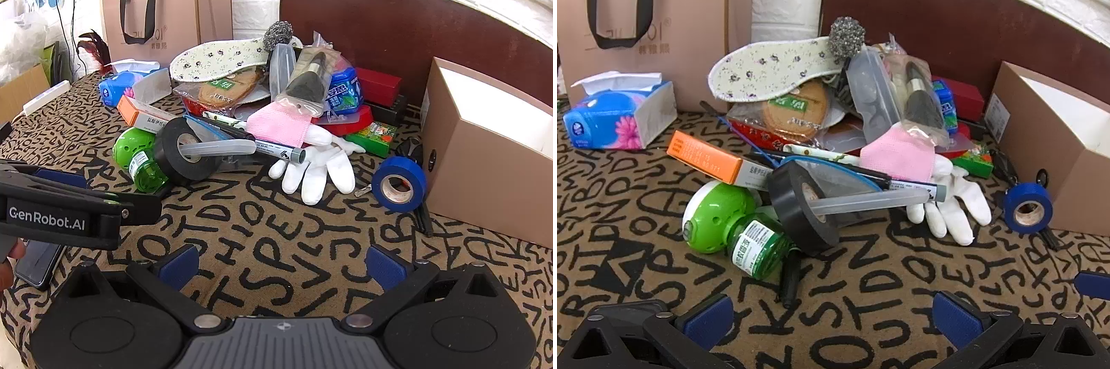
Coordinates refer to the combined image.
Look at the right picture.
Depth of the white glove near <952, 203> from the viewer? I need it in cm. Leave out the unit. 31.3
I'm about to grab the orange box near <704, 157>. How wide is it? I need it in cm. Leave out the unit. 2.0
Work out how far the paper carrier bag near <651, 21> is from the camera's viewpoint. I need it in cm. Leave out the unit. 30.8
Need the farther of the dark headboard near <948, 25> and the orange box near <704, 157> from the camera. dark headboard
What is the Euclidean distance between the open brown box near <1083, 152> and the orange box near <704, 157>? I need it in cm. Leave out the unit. 35.0
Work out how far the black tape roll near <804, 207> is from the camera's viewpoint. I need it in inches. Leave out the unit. 8.8
